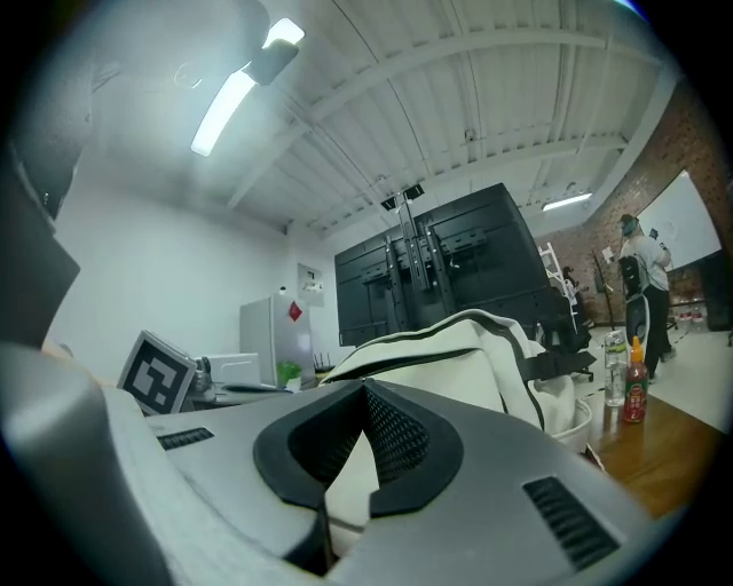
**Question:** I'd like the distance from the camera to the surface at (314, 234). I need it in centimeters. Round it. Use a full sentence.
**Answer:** The distance between the lens and the surface at (314, 234) is 279 centimeters.

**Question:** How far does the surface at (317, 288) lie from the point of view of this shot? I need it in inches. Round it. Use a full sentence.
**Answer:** The surface at (317, 288) appears at a camera distance of 100 inches.

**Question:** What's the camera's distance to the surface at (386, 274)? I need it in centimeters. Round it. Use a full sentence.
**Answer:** In this image, the depth of the surface at (386, 274) is roughly 91 centimeters.

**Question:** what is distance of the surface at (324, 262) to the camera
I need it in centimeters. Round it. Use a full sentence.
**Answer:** The surface at (324, 262) is at a depth of 282 centimeters.

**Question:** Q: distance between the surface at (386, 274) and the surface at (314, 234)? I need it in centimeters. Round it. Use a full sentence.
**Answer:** Taking depth into account, the surface at (386, 274) and the surface at (314, 234) are 230 centimeters apart.

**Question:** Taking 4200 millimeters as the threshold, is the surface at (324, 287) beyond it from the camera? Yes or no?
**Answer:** no

